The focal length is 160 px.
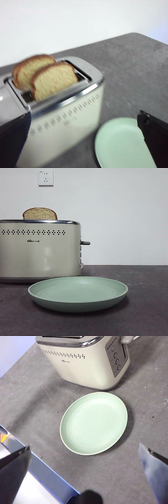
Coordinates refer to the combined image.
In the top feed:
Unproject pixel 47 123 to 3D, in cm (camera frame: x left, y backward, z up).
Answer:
(6.9, -30.3, -7.5)

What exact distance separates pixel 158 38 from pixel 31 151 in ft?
4.74

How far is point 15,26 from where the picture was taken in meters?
0.67

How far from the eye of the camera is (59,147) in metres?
0.38

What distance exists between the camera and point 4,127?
0.10m

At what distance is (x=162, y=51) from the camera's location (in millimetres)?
917

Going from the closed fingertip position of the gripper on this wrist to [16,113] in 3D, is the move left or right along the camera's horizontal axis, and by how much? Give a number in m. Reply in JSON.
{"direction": "left", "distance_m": 0.120}

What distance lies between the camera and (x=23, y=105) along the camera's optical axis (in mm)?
299

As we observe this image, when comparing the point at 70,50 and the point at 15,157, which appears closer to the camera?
the point at 15,157

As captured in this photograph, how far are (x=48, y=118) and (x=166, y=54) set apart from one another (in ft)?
2.71

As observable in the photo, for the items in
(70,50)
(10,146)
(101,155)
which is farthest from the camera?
(70,50)

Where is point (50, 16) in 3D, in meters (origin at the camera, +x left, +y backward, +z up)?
(0.151, -0.732, 0.307)

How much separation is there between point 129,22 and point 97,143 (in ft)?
2.97

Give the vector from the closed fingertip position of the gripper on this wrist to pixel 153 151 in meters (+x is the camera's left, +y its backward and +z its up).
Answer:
(-0.047, 0.022, -0.020)

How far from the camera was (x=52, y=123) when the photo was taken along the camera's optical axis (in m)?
0.31

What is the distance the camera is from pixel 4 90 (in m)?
0.33

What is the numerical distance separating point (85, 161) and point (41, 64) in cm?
26.3

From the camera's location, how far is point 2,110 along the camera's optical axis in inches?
11.28

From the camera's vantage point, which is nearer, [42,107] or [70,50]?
[42,107]

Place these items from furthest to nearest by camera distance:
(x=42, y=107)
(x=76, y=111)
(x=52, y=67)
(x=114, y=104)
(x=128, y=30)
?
(x=128, y=30) > (x=114, y=104) > (x=76, y=111) > (x=52, y=67) > (x=42, y=107)

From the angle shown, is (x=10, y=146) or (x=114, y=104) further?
(x=114, y=104)

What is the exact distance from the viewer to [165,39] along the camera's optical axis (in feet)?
4.92

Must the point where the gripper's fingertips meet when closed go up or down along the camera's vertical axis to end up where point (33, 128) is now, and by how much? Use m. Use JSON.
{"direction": "down", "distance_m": 0.053}

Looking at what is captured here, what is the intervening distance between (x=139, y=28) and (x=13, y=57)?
0.89m

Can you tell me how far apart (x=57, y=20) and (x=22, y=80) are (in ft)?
1.69

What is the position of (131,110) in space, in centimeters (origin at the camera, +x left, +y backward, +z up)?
(-16.3, -54.2, -9.0)

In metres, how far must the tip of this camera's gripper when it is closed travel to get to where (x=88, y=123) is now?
0.29
